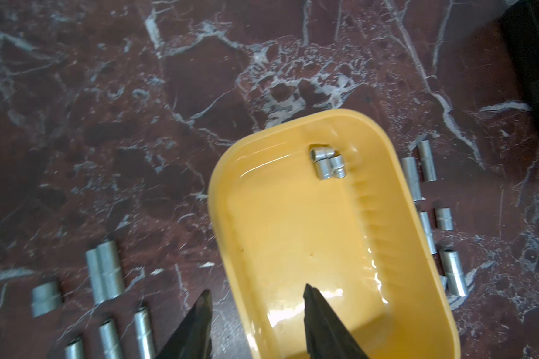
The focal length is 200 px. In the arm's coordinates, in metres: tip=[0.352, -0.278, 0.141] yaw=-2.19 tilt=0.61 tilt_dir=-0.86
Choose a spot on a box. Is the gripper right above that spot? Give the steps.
Box: pixel (309, 243)
Where the gripper would land: (241, 247)
Error right in the picture ≈ 0.075 m
Error up in the picture ≈ 0.002 m
Picture right, in the arm's axes = (cos(yaw), sin(yaw)) = (cos(-2.19), sin(-2.19)) = (-0.580, -0.814)
Picture up, in the arm's axes = (-sin(yaw), cos(yaw)) = (0.814, -0.580)
Move = error right · picture right + error up · picture up = 0.075 · (-0.580, -0.814) + 0.002 · (0.814, -0.580) = (-0.042, -0.062) m
Goal = tip + move = (0.352, -0.278) + (-0.042, -0.062) = (0.310, -0.340) m
Distance to move = √((-0.042)² + (-0.062)²) = 0.075 m
Lined up (within 0.02 m)? 0.075 ≥ 0.02, so no
